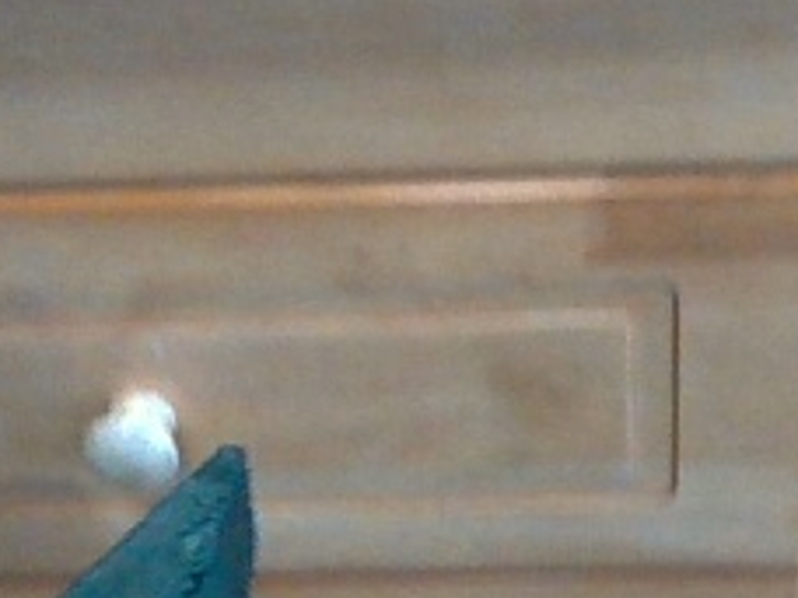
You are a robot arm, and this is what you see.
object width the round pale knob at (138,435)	24 mm
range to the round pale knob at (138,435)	370 mm
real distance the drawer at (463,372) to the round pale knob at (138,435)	88 mm
